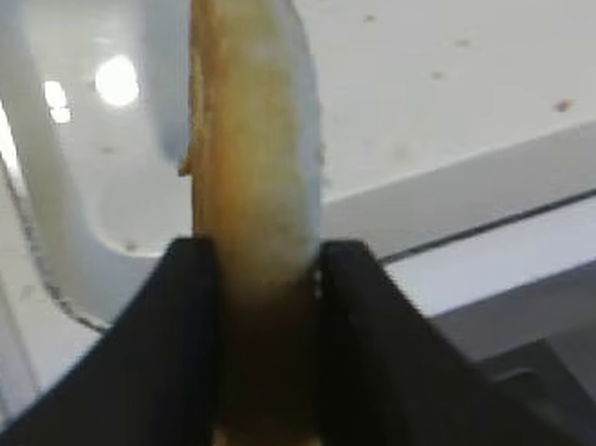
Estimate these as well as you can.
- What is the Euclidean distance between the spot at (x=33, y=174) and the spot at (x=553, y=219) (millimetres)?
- 155 millimetres
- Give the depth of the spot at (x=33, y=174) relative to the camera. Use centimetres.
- 22.8 centimetres
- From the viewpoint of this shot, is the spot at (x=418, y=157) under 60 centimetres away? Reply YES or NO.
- YES
